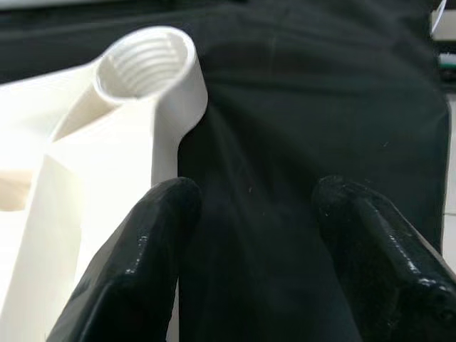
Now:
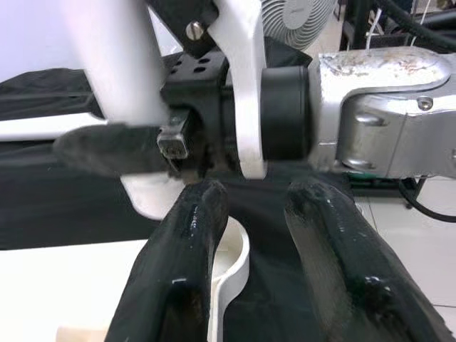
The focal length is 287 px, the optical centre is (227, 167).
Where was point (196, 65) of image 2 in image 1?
out of view
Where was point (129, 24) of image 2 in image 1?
out of view
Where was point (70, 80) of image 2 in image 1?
out of view
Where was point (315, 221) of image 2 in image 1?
on the gripper
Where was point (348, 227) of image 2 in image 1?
on the gripper
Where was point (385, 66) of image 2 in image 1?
out of view
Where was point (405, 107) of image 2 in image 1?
out of view
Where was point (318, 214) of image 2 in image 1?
on the gripper
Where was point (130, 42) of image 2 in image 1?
out of view
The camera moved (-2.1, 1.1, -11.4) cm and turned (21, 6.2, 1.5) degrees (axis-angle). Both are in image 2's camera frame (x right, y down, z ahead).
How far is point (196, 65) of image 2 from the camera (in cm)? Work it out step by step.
Same point in image 1: out of view, so can't triangulate
Estimated depth ≈ 13.0 cm
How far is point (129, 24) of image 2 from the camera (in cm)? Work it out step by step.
Same point in image 1: out of view, so can't triangulate
Estimated depth ≈ 11.9 cm
